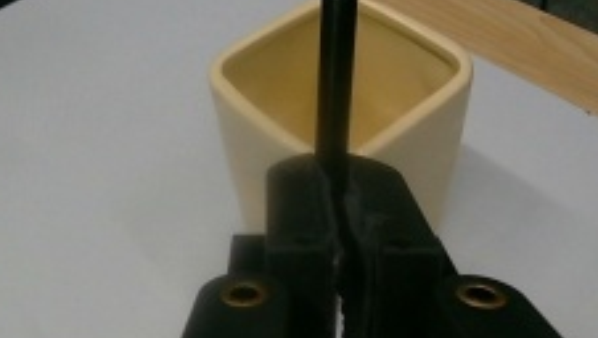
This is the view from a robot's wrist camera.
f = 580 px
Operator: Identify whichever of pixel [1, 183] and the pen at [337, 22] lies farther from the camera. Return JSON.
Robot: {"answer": "pixel [1, 183]"}
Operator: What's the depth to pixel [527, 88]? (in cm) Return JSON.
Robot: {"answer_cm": 36.7}
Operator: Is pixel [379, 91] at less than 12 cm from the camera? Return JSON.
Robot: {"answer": false}
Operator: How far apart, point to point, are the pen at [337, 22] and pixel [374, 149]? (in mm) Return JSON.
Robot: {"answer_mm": 102}
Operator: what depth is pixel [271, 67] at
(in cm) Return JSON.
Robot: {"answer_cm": 25.3}
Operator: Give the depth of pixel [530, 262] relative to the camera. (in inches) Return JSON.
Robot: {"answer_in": 11.4}
